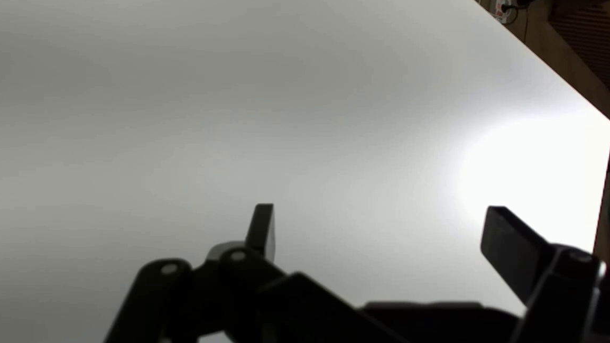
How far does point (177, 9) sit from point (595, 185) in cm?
76.4

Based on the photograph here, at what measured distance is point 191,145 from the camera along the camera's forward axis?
0.354 meters

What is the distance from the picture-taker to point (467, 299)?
53.6 cm

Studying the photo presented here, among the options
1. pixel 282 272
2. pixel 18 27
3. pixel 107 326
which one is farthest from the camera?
pixel 107 326

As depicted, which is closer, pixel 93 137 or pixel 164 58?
pixel 93 137

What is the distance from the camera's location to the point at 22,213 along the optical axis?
11.53 inches

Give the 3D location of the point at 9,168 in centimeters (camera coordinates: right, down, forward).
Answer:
(-21.9, -0.2, 28.9)

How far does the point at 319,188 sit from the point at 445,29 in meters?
0.288

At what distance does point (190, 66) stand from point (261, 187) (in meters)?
0.132

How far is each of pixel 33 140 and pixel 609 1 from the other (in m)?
2.342

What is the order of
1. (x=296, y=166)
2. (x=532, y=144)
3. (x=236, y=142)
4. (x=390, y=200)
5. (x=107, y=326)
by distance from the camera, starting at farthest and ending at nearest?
(x=532, y=144) > (x=390, y=200) > (x=296, y=166) > (x=236, y=142) > (x=107, y=326)

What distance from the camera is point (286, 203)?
0.401m

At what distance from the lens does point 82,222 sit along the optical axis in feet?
1.022

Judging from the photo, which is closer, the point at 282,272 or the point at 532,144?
the point at 282,272

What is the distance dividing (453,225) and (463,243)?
33 millimetres

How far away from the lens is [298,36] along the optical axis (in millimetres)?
410

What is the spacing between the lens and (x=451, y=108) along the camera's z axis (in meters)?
0.523

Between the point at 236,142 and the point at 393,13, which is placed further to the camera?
the point at 393,13

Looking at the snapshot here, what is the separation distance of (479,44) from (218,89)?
1.293 feet

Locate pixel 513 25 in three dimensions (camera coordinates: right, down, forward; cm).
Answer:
(101.0, -71.0, 187.6)

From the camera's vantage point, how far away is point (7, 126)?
0.289 m

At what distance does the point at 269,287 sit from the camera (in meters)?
0.094

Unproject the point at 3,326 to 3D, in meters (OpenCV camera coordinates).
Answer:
(-0.220, 0.114, 0.286)
